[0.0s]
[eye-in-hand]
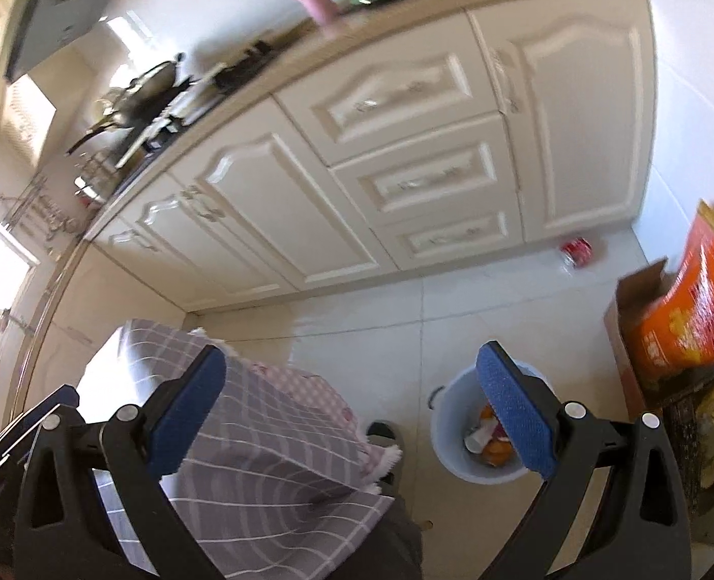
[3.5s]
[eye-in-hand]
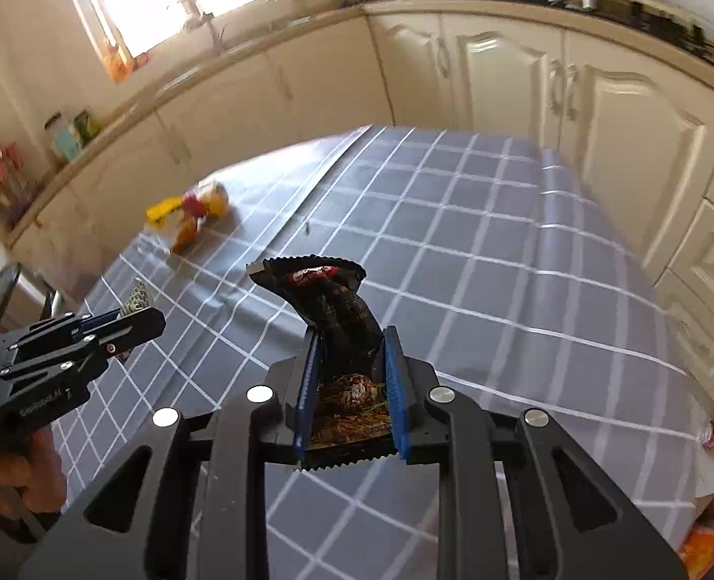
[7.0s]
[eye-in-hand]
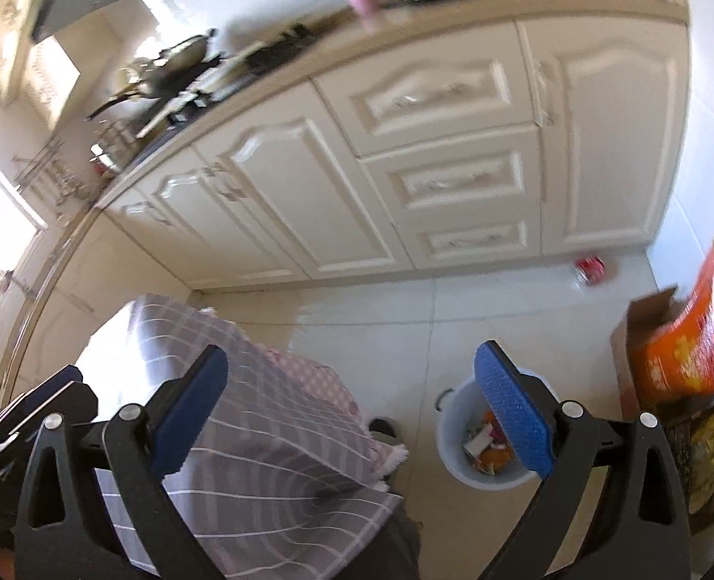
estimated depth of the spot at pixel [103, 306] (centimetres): 108
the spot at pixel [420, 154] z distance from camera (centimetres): 63
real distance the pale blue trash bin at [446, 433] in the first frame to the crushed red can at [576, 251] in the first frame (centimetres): 65
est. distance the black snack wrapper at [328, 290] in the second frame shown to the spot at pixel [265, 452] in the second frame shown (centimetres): 6
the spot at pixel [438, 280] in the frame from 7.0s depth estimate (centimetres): 106
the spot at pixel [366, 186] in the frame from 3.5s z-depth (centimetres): 25
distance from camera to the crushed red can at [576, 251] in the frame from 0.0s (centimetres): 78
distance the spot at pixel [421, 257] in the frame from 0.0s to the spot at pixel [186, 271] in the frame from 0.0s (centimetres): 95
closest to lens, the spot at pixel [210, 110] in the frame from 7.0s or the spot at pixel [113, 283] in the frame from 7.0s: spot at pixel [210, 110] in the frame from 7.0s
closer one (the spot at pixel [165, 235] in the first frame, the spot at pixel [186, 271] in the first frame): spot at pixel [165, 235] in the first frame
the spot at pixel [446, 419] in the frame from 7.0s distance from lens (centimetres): 57
